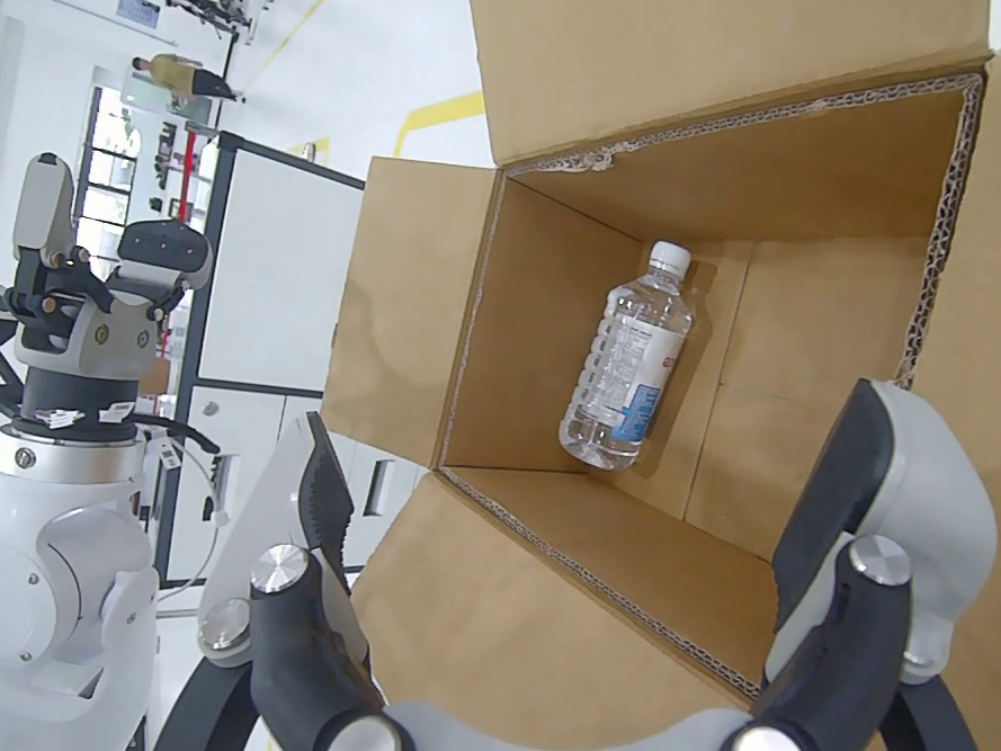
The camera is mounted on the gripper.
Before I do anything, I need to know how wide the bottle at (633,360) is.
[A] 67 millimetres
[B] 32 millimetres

A

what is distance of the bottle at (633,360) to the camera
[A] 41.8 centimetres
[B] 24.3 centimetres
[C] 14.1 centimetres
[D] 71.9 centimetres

A

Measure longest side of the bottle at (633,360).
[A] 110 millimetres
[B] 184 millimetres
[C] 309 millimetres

B

